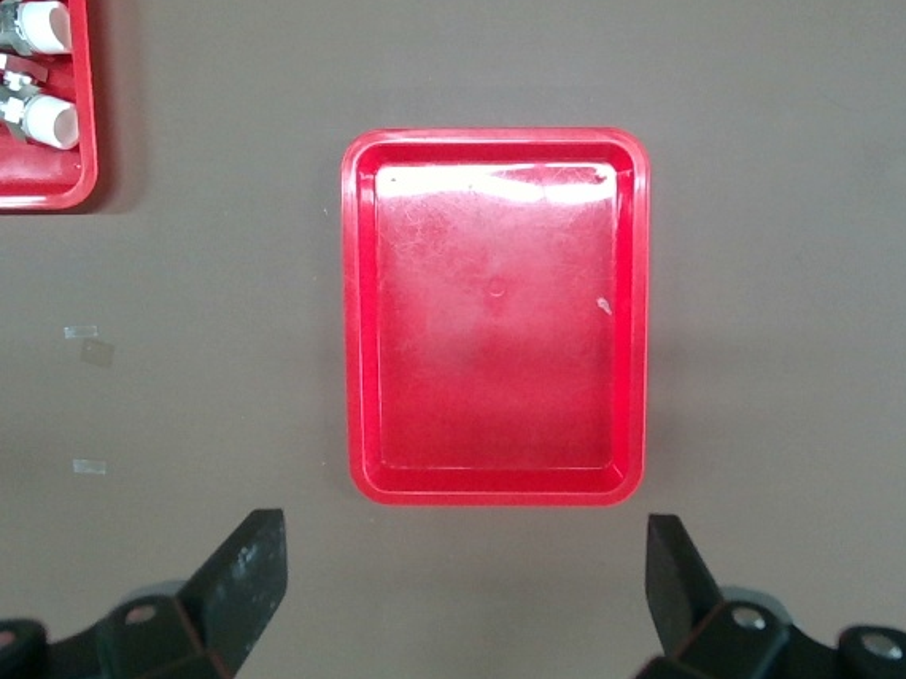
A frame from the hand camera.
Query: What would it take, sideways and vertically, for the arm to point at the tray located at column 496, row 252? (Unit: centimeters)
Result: 0.0 to the right; 5.9 up
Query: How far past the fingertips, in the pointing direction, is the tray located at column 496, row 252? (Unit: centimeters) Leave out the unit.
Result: 40.9
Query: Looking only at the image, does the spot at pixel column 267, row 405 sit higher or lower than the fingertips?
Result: higher
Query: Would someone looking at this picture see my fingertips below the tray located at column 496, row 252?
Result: yes
